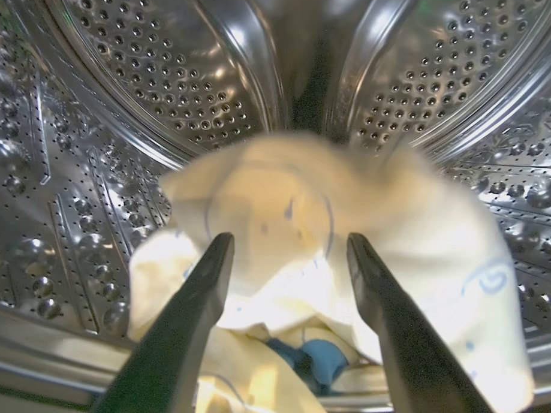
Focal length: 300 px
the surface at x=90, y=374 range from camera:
13 centimetres
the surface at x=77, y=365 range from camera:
13 centimetres
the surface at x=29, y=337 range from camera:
13 centimetres
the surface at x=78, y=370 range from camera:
13 centimetres
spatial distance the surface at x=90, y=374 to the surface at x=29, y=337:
3 centimetres
